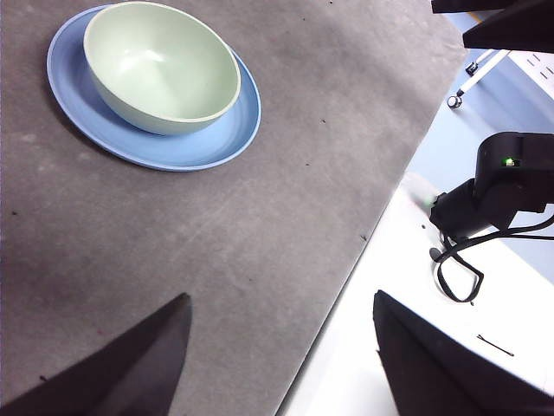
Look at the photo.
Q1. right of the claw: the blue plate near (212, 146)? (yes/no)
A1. No

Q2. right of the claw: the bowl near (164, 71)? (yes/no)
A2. No

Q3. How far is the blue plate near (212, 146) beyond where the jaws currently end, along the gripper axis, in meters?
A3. Approximately 0.293 m.

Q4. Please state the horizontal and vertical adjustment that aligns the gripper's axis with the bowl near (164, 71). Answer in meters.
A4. You'd move 0.127 m to the left and 0.061 m up.

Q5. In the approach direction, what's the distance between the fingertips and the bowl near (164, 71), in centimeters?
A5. I'd say 34.0 cm.

